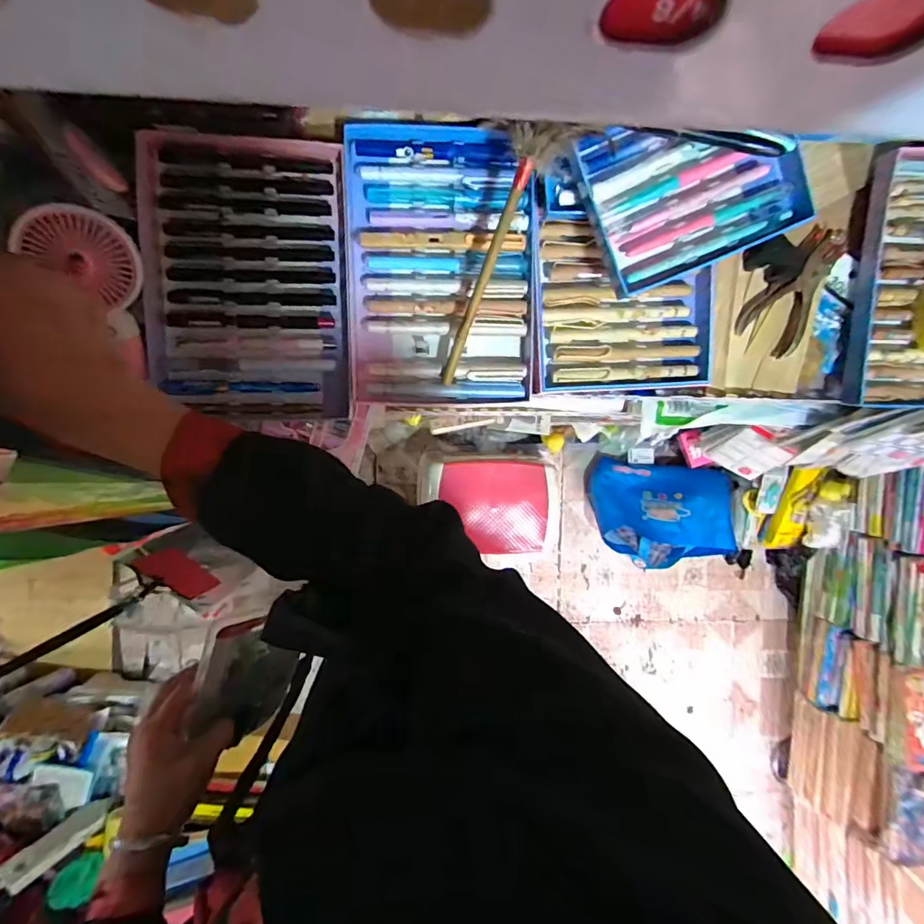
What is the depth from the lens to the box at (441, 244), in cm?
43.3
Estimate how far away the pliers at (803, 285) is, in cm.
48.4
